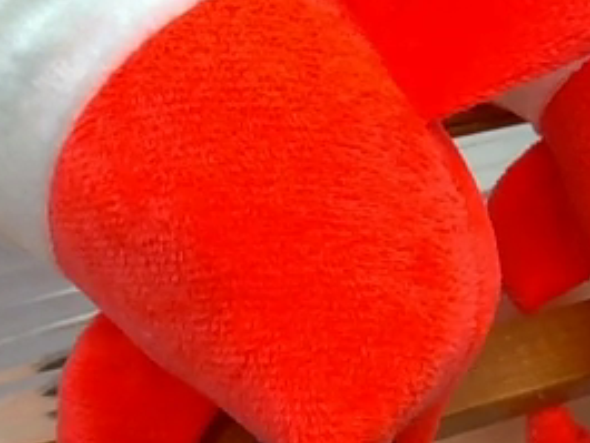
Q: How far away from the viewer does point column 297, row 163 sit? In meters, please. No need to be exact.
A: Approx. 0.12m
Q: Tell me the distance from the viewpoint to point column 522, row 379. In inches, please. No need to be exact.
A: Approx. 7in
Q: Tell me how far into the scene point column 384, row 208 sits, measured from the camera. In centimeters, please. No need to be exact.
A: Approx. 12cm
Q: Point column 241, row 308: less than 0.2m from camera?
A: Yes
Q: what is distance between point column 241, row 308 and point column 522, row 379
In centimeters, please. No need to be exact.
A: Approx. 8cm
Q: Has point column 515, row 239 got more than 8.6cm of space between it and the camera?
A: Yes
